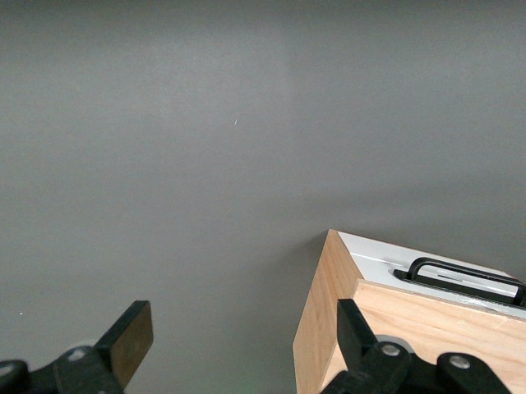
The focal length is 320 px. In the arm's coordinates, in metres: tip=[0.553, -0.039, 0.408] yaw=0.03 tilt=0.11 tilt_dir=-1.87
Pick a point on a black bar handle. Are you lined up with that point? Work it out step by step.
Black bar handle: pixel (463, 275)
Going straight down, the gripper lands at: (267, 190)
Gap right in the picture ≈ 0.277 m
Gap up in the picture ≈ -0.102 m
Picture right, in the arm's axes = (cos(yaw), sin(yaw)) = (cos(0.03), sin(0.03)) = (1.000, 0.030)
Picture up, in the arm's axes = (-sin(yaw), cos(yaw)) = (-0.030, 1.000)
Move = gap right × picture right + gap up × picture up = 0.277 × (1.000, 0.030) + (-0.102) × (-0.030, 1.000) = (0.280, -0.094) m
New position = tip + move = (0.553, -0.039) + (0.280, -0.094) = (0.833, -0.133) m
Distance to move = √(0.280² + (-0.094)²) = 0.295 m
Lined up (within 0.02 m)? 0.295 ≥ 0.02, so no
